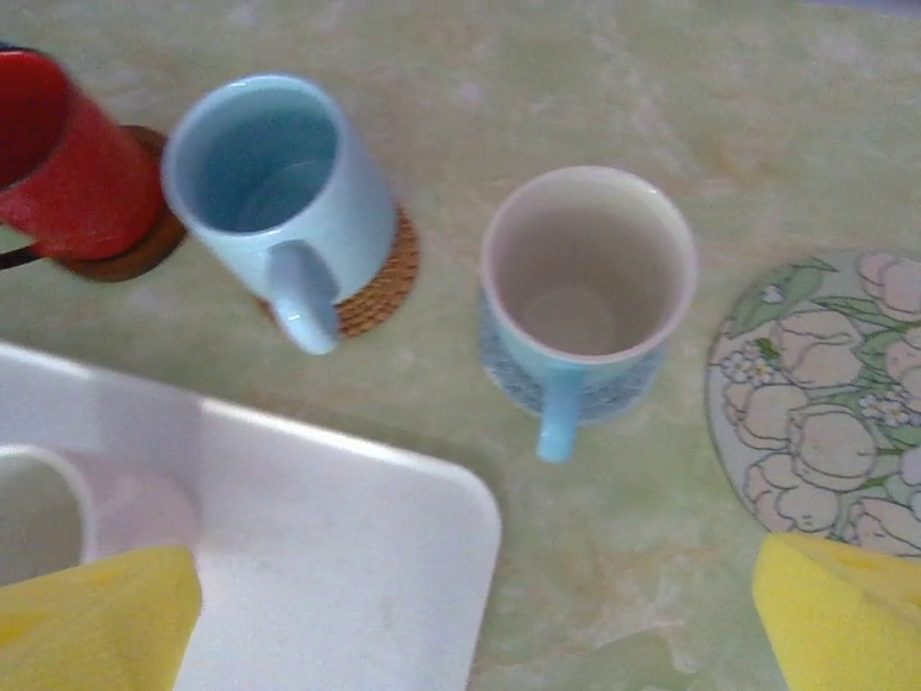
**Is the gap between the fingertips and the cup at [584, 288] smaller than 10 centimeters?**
no

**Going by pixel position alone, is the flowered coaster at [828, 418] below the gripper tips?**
no

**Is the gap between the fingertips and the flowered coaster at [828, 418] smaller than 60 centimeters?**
yes

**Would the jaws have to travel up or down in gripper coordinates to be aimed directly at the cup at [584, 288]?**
down

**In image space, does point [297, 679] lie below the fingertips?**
yes

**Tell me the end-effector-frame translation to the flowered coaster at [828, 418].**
right: 19.4 centimeters, down: 8.8 centimeters, forward: 18.6 centimeters

